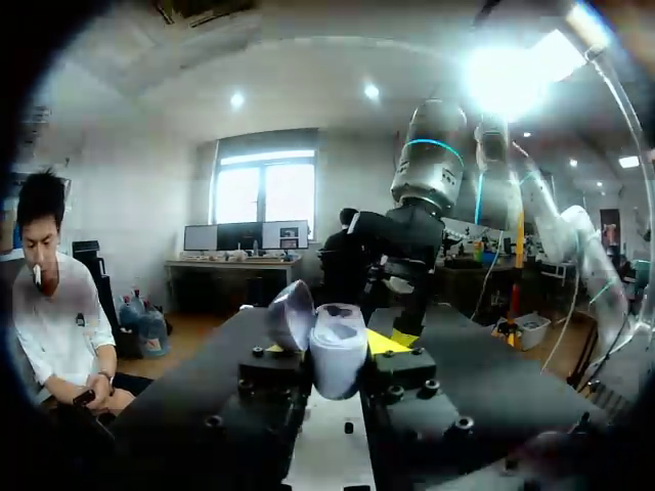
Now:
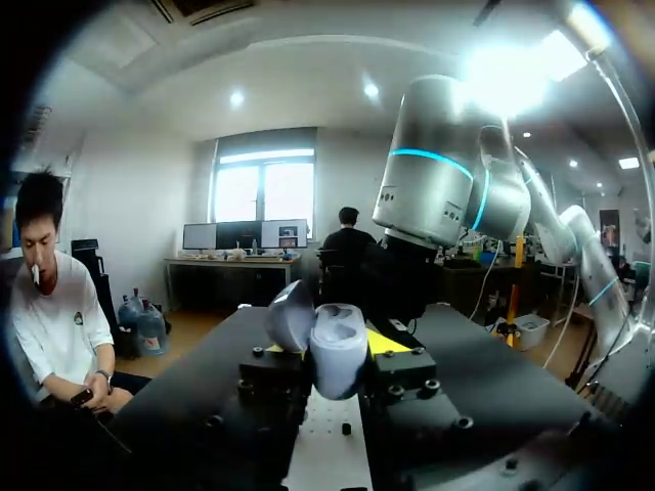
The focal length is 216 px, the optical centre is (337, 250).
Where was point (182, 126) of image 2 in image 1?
[183, 127]
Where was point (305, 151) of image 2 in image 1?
[306, 153]
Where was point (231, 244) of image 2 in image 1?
[232, 246]
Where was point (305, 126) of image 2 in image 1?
[306, 127]
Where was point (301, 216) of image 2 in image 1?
[302, 217]
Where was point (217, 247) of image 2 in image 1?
[218, 248]
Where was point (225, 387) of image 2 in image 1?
[225, 387]
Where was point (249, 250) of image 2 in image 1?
[250, 251]
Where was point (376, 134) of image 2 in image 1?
[376, 135]
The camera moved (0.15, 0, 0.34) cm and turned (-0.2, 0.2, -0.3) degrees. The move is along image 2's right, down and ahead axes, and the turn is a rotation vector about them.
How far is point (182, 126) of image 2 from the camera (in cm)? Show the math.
In image 1: (183, 127)
Lens distortion: too large to triangulate
Estimated depth ≈ 201.5 cm
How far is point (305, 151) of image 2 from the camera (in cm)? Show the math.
In image 1: (306, 153)
Lens distortion: too large to triangulate
Estimated depth ≈ 277.7 cm
